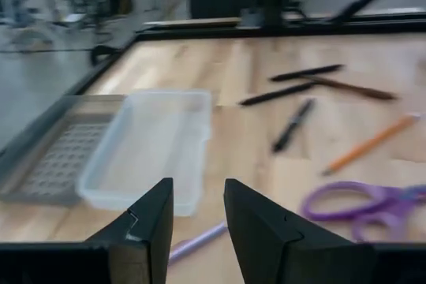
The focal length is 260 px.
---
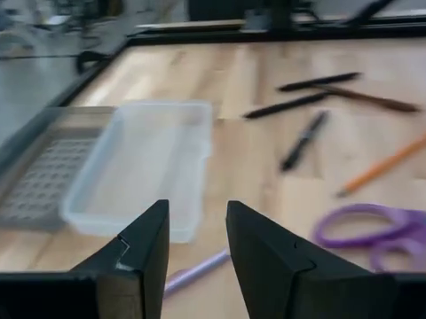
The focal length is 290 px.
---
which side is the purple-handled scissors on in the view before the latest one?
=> Right
